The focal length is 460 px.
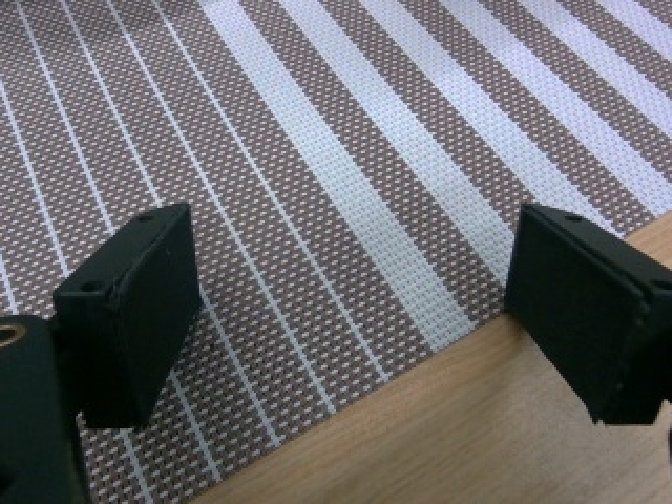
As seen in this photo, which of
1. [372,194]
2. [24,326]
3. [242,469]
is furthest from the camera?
[372,194]

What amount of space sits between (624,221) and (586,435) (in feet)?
0.176

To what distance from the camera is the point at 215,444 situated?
0.089 m

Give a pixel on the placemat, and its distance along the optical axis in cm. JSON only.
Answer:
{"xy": [301, 158], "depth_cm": 11.9}

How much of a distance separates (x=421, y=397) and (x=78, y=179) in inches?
3.86

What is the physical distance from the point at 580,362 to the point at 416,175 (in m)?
0.060

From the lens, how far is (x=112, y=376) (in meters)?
0.066

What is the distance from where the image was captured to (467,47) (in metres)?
0.138

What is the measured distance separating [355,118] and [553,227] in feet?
0.207

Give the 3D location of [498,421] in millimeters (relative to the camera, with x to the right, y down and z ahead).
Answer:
(33, 34, 93)

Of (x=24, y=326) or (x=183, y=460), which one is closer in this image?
(x=24, y=326)

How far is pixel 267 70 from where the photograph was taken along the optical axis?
132mm

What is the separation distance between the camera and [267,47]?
13.6 centimetres

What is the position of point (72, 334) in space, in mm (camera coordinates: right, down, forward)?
(-37, 12, 63)

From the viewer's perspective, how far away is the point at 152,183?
0.374 ft

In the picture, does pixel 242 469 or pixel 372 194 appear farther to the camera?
pixel 372 194

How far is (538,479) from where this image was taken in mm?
88

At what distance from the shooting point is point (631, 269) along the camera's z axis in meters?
0.068
